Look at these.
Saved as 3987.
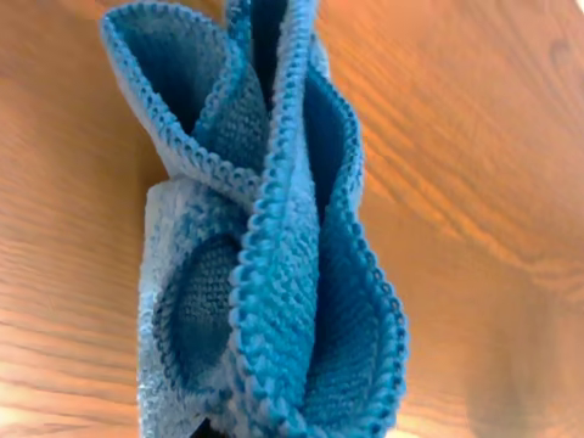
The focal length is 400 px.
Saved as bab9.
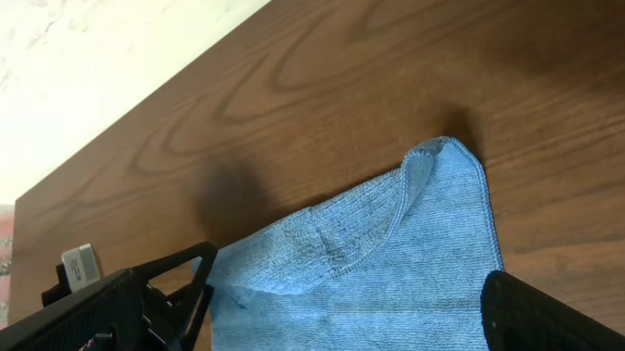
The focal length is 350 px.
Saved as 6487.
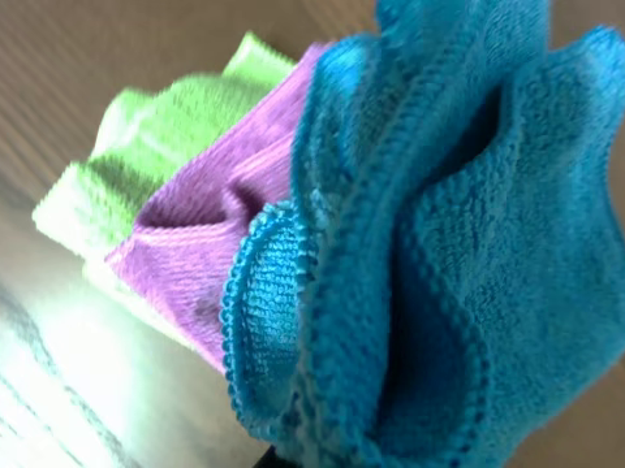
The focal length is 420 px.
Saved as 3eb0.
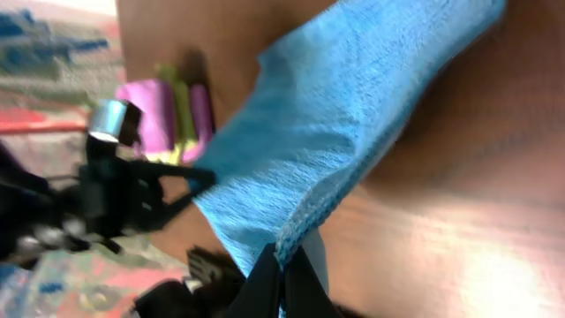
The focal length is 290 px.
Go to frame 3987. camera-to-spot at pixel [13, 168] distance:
167mm.
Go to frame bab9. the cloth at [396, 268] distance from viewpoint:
282mm.
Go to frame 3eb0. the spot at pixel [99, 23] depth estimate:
1074mm.
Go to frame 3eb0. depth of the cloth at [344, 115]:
280mm.
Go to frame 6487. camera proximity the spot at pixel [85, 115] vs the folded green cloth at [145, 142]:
The folded green cloth at [145, 142].
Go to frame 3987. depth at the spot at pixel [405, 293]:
326mm.
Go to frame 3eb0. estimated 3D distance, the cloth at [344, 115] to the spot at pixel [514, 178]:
142mm.
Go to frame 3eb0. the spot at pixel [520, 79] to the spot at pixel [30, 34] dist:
1298mm.
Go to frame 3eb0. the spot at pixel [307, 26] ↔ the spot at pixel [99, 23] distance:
1098mm.
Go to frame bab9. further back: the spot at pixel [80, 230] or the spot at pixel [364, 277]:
The spot at pixel [80, 230].
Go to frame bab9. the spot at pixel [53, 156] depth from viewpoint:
687mm.
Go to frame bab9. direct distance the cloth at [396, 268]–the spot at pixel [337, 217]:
63mm.
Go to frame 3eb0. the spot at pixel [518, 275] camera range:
207mm.
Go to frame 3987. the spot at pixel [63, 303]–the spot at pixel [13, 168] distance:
65mm.
